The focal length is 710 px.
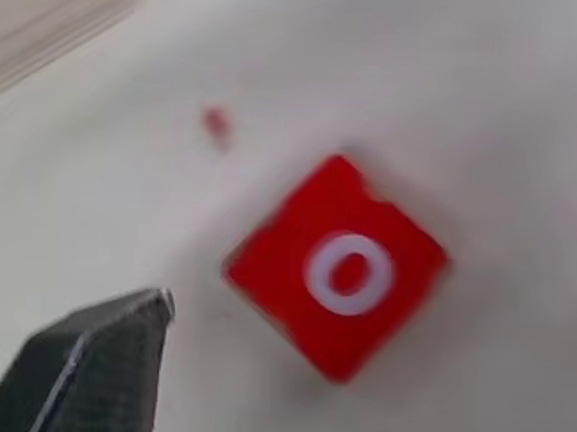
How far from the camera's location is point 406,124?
0.131 metres

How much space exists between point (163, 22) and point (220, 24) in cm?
1.2

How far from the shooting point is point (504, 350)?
11.6 cm

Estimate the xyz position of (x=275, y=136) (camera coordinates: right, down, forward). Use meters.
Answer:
(-0.002, -0.015, 0.134)

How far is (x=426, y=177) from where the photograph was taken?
12.8cm

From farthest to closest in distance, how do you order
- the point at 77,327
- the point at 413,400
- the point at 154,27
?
the point at 154,27 → the point at 413,400 → the point at 77,327

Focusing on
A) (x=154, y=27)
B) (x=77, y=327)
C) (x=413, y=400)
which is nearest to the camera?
(x=77, y=327)

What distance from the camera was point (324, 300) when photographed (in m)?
0.120

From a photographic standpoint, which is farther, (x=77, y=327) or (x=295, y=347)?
(x=295, y=347)

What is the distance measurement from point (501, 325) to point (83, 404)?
0.073 m

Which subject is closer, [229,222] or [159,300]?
[159,300]

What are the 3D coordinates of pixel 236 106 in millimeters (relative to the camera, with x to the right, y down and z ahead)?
(-10, -21, 138)

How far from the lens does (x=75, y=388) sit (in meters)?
0.070

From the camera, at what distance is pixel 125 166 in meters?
0.138

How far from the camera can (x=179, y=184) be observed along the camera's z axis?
0.135 m

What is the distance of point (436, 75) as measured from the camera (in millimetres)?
133

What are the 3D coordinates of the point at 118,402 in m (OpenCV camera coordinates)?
(-0.019, 0.021, 0.080)

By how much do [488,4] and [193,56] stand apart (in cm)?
5.8

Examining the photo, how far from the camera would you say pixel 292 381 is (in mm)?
119

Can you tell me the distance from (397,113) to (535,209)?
0.102 ft

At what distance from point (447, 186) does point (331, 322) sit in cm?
3.3
